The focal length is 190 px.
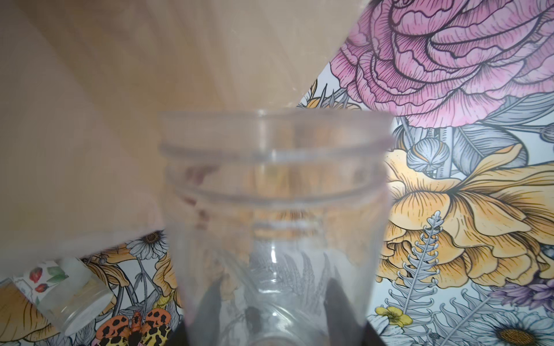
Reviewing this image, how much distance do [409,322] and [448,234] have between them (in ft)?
0.766

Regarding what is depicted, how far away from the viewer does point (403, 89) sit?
0.908 ft

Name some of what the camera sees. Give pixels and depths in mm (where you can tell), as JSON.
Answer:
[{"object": "small labelled container", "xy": [59, 293], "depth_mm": 268}, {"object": "clear plain jar", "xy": [272, 194]}]

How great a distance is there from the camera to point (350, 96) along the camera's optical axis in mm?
308

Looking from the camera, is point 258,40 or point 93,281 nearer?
point 258,40

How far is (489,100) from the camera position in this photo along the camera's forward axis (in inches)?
9.66

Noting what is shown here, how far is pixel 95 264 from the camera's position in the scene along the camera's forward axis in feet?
1.515

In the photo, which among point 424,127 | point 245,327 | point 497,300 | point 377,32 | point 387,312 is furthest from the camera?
point 387,312

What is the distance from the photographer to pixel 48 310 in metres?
0.260

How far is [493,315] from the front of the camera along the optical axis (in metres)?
0.350

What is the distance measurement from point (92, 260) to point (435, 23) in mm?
760

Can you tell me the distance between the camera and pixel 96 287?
0.292m

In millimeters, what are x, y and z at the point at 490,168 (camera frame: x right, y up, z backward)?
(307, 17, -271)

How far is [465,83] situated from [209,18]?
0.314 m

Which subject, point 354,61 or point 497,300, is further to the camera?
point 497,300

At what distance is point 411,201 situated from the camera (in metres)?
0.333

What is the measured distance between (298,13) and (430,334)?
0.603m

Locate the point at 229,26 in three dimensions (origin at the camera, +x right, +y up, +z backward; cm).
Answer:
(-2.8, 9.6, -12.9)
